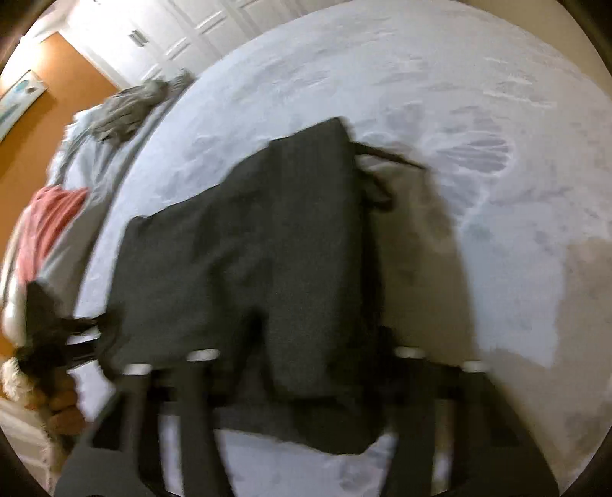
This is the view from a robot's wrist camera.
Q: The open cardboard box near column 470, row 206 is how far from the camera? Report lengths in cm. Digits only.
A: Not visible
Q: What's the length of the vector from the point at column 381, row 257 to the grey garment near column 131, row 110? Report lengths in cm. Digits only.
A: 133.0
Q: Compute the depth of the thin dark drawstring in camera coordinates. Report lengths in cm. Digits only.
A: 13.5
